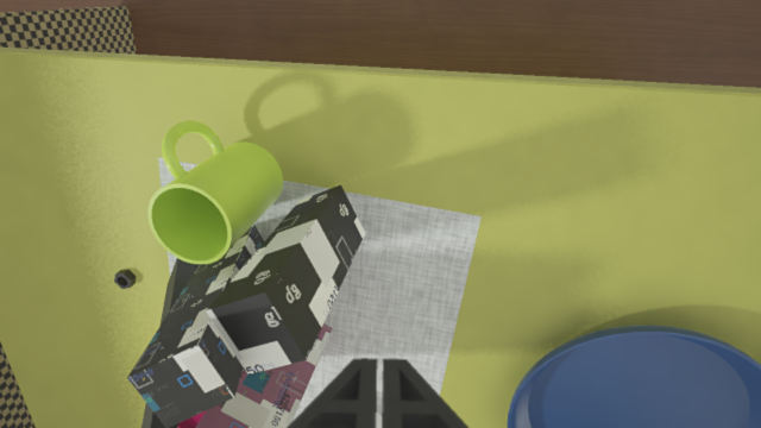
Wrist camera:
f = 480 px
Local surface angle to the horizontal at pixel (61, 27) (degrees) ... 90
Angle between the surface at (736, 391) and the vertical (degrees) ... 90
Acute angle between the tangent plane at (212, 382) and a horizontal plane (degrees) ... 18
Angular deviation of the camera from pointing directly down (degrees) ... 27
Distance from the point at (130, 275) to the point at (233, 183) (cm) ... 24.7
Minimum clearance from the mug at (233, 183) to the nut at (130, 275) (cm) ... 16.8
